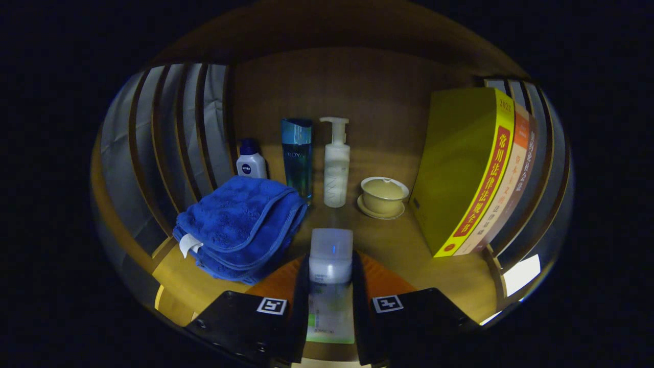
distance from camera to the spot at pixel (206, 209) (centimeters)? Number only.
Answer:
18.7
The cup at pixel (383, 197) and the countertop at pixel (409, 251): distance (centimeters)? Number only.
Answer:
10.6
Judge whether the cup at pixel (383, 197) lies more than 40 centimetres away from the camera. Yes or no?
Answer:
no
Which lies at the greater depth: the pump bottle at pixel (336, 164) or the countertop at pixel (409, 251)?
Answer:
pump bottle
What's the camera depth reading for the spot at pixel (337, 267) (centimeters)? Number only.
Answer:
10.5
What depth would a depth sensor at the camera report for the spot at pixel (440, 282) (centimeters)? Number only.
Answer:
15.7
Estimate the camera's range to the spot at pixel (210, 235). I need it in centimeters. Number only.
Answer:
15.3
